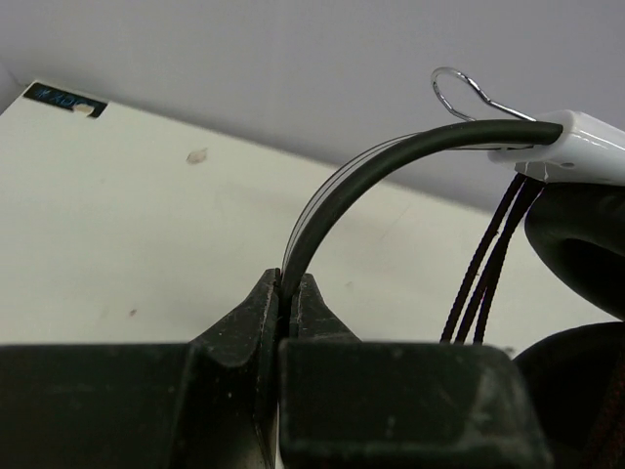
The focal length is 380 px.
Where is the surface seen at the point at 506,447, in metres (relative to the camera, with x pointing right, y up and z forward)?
(0.016, -0.016, 0.030)

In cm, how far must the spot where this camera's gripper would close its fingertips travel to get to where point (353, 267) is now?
31.8

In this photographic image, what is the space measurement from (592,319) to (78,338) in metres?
0.586

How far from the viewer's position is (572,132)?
11.7cm

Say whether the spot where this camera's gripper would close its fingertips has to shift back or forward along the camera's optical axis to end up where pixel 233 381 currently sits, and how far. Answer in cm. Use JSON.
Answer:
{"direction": "back", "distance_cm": 9.9}

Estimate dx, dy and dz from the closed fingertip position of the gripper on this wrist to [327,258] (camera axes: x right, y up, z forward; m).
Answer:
(0.032, -0.008, 0.313)

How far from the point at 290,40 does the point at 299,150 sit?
166 mm

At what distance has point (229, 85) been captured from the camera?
48.3cm

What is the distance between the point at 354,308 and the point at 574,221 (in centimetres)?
31.1

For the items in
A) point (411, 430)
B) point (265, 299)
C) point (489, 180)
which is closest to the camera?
point (411, 430)

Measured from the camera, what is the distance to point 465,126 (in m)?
0.117

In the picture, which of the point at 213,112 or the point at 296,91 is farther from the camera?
the point at 213,112

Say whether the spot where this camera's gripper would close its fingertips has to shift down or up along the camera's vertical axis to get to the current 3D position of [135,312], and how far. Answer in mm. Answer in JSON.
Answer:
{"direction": "down", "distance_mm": 62}

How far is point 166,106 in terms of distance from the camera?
1.779 feet

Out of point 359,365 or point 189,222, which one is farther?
point 189,222

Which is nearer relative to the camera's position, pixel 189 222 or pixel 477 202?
pixel 189 222

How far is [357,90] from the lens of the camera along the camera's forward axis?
441mm

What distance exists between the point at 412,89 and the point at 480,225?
0.209 meters

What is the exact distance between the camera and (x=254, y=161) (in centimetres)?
52.0

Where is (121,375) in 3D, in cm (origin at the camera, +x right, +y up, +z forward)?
(-1.6, -1.2, 3.3)

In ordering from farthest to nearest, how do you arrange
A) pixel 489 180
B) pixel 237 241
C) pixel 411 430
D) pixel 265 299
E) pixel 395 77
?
pixel 489 180 → pixel 237 241 → pixel 395 77 → pixel 265 299 → pixel 411 430

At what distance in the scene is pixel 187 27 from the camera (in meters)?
0.427

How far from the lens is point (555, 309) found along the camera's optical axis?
0.465 meters

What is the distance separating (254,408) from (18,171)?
54.5cm

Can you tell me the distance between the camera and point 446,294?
1.503 ft

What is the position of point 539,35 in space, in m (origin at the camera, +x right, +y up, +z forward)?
(0.211, 0.182, 0.342)

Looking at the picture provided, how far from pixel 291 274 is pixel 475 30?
1.146ft
